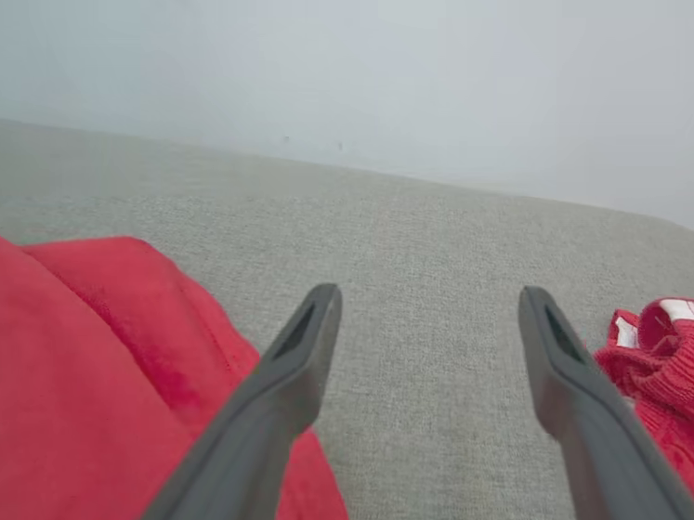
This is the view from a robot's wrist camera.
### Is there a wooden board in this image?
nope

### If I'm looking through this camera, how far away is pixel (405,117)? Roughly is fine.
Estimated at 61cm.

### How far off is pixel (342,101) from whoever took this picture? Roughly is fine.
Somewhere near 61cm.

